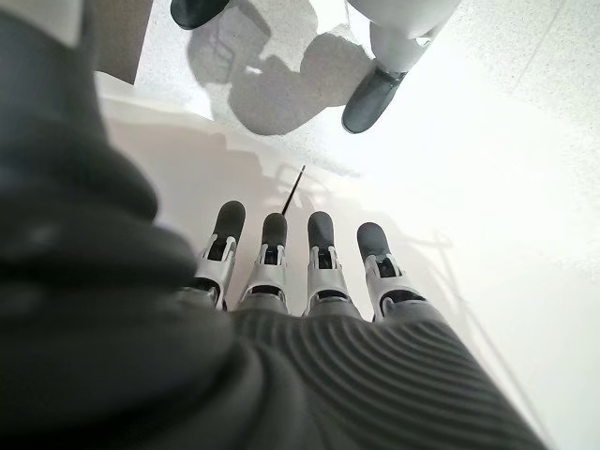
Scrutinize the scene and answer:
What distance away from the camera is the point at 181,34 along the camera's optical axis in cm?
50.8

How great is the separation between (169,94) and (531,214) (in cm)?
73.0

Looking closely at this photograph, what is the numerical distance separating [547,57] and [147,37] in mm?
693

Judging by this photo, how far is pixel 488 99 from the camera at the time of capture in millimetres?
473

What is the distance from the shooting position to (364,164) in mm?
539

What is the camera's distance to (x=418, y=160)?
52.3 centimetres

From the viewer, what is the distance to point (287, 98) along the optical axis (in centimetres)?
51.7

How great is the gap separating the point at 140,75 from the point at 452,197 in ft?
2.126

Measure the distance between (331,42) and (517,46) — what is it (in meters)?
0.301

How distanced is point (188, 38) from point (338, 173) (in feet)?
1.232

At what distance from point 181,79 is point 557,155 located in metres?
0.698

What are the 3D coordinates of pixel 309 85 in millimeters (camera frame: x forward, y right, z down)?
(506, 61, -261)

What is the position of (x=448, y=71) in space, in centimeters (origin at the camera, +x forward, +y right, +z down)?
(47.1, 29.3, -26.8)

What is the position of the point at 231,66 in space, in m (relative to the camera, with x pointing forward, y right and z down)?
(0.511, -0.084, -0.300)

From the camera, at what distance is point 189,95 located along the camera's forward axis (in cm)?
53.5

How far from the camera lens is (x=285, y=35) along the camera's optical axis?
48.5 cm

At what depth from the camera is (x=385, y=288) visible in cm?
9.1

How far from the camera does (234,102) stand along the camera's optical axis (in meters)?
0.529
